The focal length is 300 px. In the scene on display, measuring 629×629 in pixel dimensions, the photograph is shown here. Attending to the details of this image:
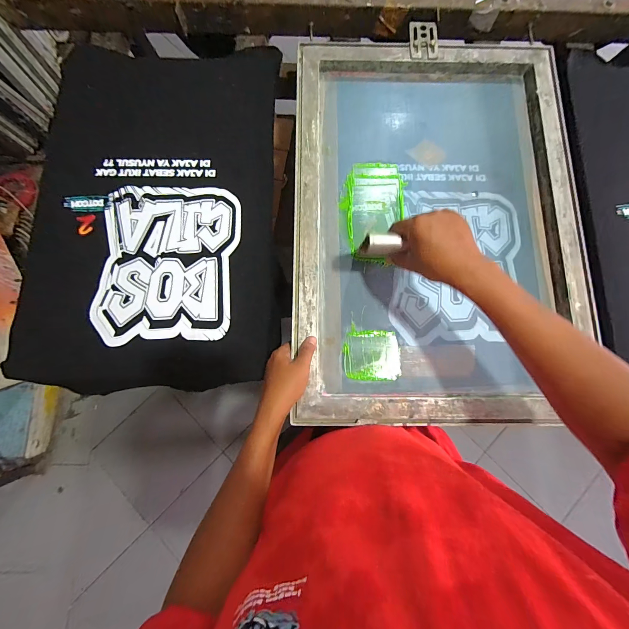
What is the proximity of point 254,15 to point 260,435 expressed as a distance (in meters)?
0.74

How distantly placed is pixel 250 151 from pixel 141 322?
0.35 m

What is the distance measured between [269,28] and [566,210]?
0.65m

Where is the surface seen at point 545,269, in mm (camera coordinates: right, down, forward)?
(392, -78, 507)

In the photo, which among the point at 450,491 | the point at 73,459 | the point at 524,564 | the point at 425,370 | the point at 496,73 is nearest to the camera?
the point at 524,564

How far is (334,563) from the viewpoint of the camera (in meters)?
0.24

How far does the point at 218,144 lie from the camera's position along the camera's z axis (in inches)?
20.85

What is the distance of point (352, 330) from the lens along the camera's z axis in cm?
49.6

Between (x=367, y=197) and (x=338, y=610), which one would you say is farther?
(x=367, y=197)

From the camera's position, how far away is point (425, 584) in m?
0.20

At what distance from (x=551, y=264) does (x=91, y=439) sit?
5.620ft

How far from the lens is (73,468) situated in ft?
4.46

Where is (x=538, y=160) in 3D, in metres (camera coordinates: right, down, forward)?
(0.399, -0.277, 0.524)

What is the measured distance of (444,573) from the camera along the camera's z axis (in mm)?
205

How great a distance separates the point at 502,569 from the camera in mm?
200

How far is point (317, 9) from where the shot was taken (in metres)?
0.54

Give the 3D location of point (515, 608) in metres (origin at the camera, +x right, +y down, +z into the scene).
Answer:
(0.114, 0.165, 0.178)

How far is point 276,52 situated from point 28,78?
140.6cm

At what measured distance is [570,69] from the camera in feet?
1.88

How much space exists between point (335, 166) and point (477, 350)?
0.40 m

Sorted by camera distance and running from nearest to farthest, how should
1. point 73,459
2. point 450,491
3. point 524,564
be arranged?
point 524,564 < point 450,491 < point 73,459

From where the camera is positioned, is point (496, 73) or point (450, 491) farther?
point (496, 73)

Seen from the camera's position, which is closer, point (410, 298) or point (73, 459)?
point (410, 298)
